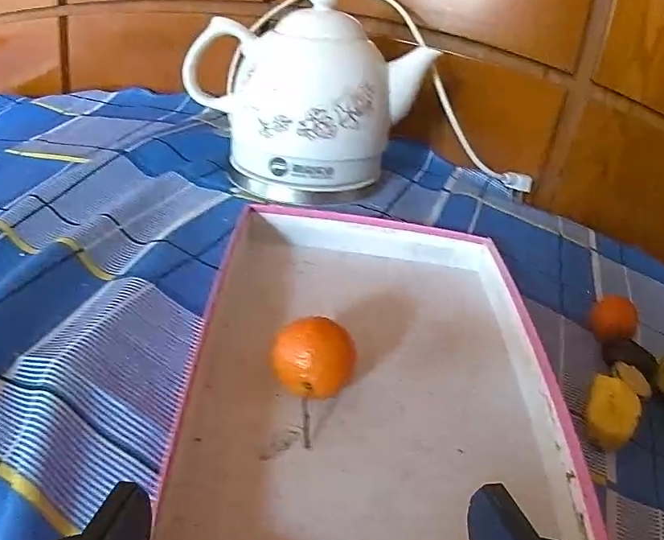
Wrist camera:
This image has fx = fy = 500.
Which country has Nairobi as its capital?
Nairobi is the capital of Kenya.
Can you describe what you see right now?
I see a shallow pink-rimmed tray holding an orange fruit on a blue plaid cloth, with a white floral kettle behind it and some more items off to the right.
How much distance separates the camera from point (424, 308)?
~332 mm.
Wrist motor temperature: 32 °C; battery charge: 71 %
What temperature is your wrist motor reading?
My wrist motor is reading 32 °C.
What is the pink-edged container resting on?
It is resting on a blue plaid cloth.
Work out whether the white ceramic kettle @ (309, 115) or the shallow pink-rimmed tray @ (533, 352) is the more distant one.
The white ceramic kettle.
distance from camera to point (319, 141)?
~417 mm.
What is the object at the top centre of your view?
It is a white kettle with a floral pattern.
